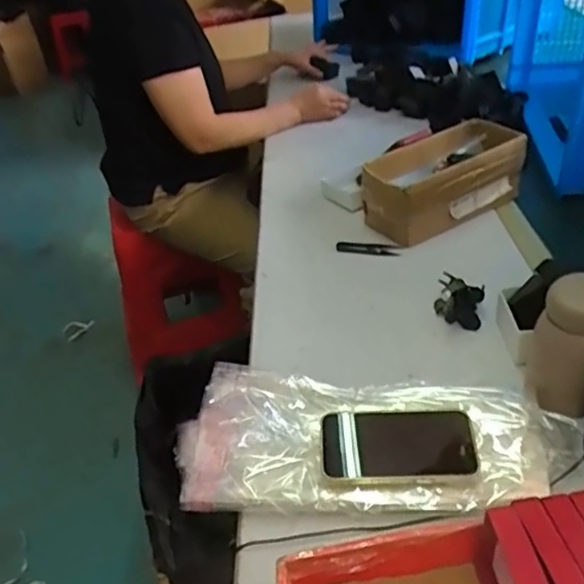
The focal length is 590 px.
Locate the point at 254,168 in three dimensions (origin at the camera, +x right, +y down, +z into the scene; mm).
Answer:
(-100, -332, 1577)

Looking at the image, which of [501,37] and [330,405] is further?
[501,37]

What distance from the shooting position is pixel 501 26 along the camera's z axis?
5.834 ft

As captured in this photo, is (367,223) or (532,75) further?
(532,75)

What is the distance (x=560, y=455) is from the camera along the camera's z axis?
1.885 ft

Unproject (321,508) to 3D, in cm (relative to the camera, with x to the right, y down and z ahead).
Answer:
(2.8, 20.5, 55.5)

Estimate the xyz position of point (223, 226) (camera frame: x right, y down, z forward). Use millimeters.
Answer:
(-190, -181, 1624)

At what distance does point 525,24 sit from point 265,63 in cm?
83.9

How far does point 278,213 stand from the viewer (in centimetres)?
104.0

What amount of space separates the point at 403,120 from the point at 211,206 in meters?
0.541

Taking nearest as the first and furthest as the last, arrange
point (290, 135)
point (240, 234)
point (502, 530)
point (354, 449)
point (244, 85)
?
1. point (502, 530)
2. point (354, 449)
3. point (290, 135)
4. point (240, 234)
5. point (244, 85)

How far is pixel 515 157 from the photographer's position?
99.0 cm

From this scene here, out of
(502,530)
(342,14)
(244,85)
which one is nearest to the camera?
(502,530)

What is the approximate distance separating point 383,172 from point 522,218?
25.9 cm

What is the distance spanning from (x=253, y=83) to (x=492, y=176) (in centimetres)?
113.9

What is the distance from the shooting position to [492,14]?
1710 millimetres

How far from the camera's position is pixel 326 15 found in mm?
2128

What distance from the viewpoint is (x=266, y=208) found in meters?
1.076

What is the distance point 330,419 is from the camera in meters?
0.603

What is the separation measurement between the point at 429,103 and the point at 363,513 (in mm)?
1127

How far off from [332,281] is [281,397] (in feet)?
1.047

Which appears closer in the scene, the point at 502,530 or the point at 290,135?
the point at 502,530

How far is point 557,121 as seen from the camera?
131.9cm
